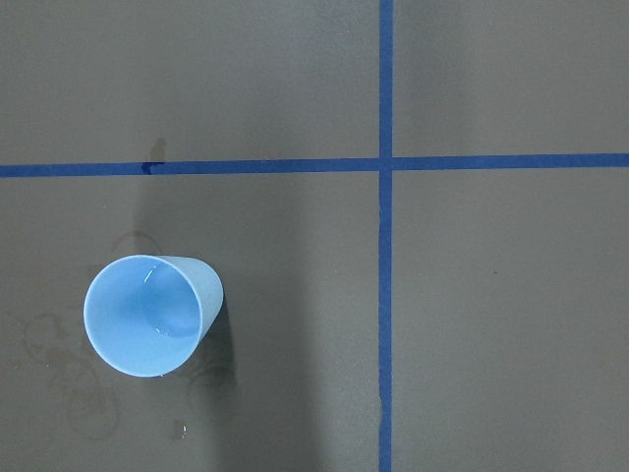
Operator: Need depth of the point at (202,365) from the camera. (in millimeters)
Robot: 367 mm
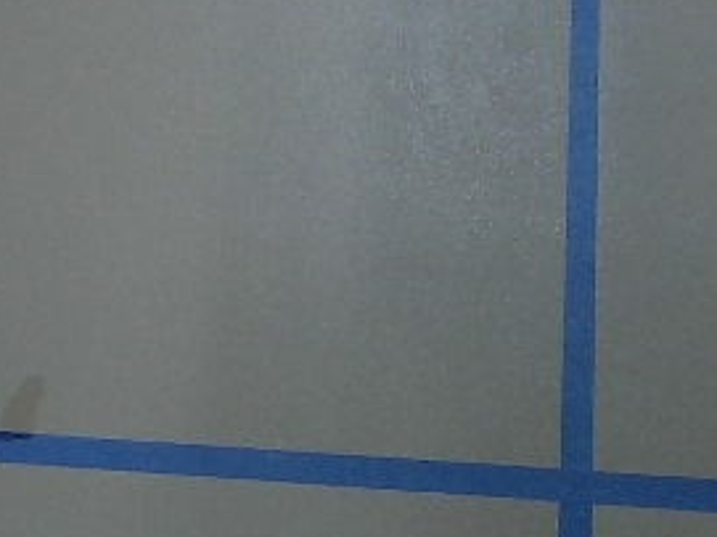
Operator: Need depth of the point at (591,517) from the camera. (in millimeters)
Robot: 375 mm
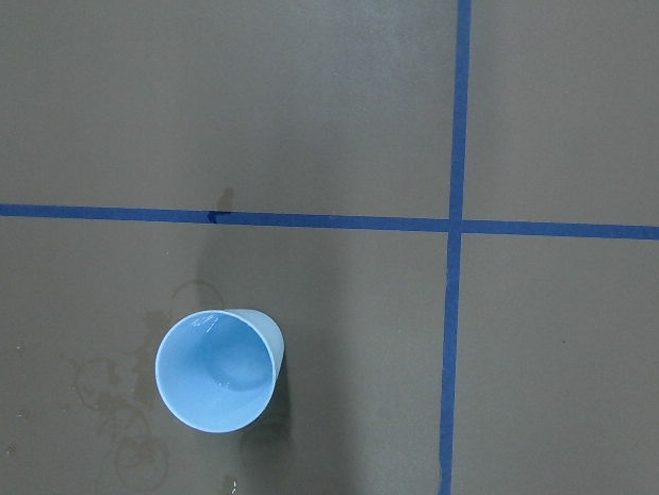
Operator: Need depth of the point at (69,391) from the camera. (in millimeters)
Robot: 402 mm
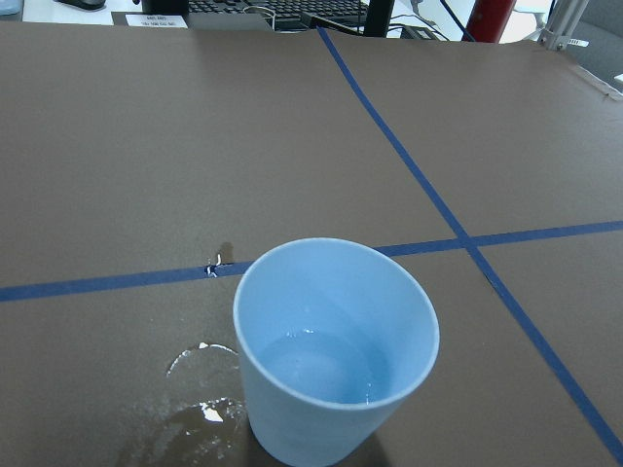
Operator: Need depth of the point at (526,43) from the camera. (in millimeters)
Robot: 703 mm
